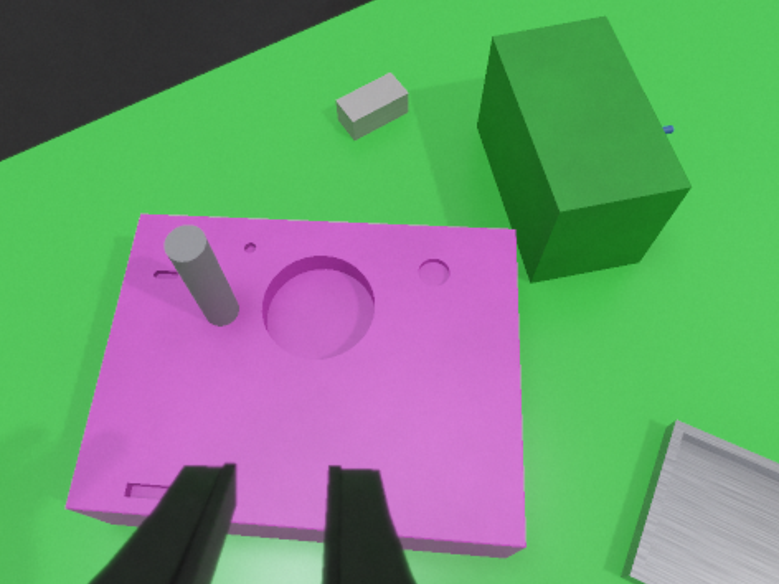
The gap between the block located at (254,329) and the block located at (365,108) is 9.3 centimetres.
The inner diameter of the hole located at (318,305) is 5.4 centimetres.
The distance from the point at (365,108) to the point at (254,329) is 17.2 centimetres.
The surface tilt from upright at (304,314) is 90°.
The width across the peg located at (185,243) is 1.7 centimetres.
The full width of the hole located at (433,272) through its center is 1.5 centimetres.
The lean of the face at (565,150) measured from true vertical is 90°.
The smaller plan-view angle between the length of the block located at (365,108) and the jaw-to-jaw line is 32°.
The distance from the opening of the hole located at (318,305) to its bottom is 1.5 centimetres.
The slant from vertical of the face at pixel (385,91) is 90°.
